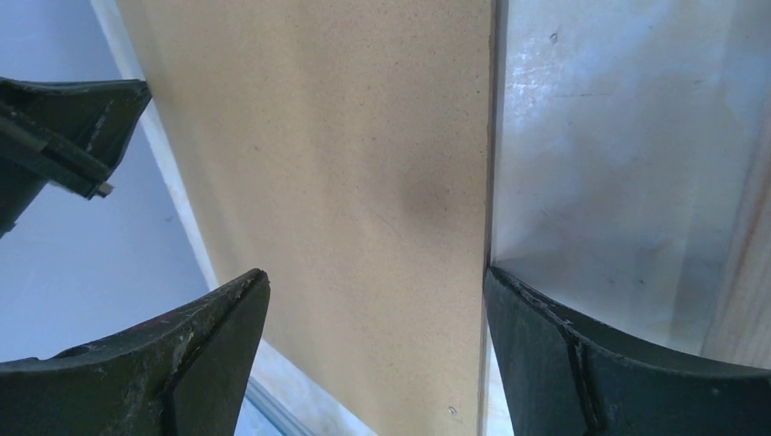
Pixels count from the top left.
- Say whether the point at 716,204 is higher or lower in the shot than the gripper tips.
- higher
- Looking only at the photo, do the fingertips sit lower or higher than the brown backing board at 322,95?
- lower
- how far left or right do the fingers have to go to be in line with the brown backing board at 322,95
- left by 2.4 cm
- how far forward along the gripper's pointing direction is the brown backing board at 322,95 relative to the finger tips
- 7.2 cm
